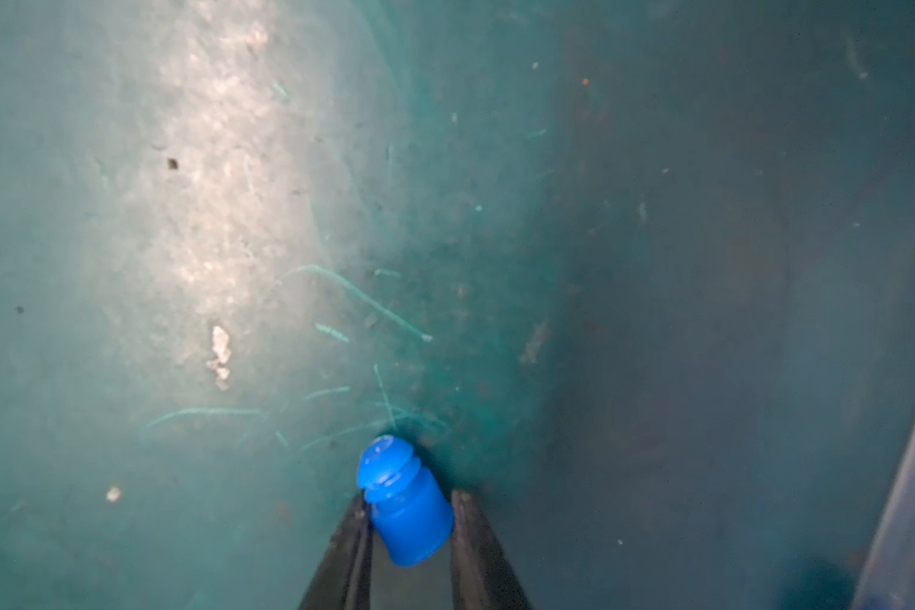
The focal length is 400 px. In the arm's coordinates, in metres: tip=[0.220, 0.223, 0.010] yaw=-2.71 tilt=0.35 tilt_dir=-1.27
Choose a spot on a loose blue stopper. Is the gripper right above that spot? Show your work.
Loose blue stopper: pixel (406, 515)
Going straight down, the gripper lands at: (404, 521)
Offset right in the image ~ 0.000 m
Offset up in the image ~ 0.008 m
Image right, in the arm's axes = (cos(yaw), sin(yaw)) = (cos(-2.71), sin(-2.71)) = (-0.908, -0.418)
Image up, in the arm's axes = (-sin(yaw), cos(yaw)) = (0.418, -0.908)
Move = offset right * image right + offset up * image up = 0.000 * (-0.908, -0.418) + 0.008 * (0.418, -0.908) = (0.003, -0.007) m
Target = tip + move = (0.220, 0.223) + (0.003, -0.007) = (0.223, 0.216) m
Distance to move = sqrt(0.003**2 + (-0.007)**2) = 0.008 m
Lined up (within 0.02 m)? 0.008 < 0.02, so yes
